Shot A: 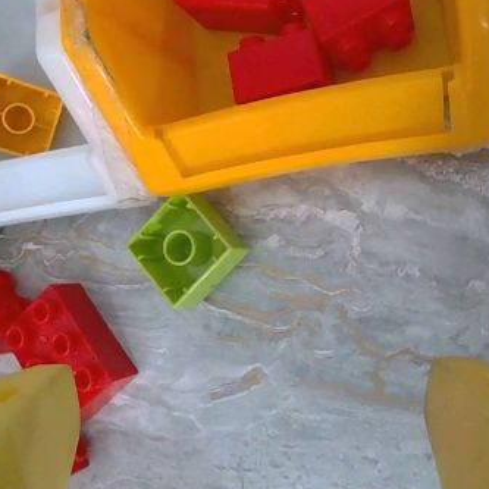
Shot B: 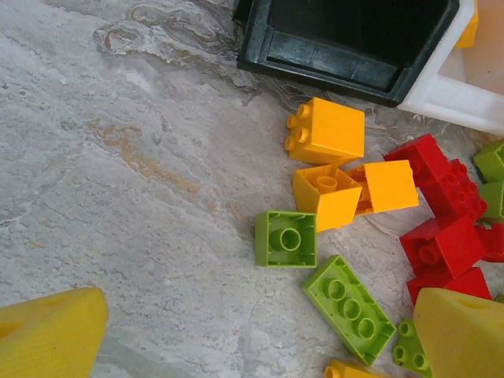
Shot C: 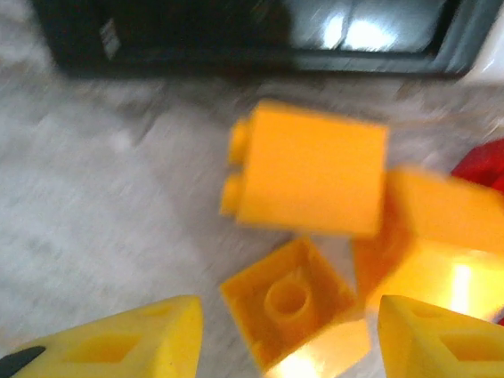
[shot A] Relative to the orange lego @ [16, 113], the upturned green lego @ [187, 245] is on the right in the image.
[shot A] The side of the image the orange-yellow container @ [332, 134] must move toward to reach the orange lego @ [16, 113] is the left.
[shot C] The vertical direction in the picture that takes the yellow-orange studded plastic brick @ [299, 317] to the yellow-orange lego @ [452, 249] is up.
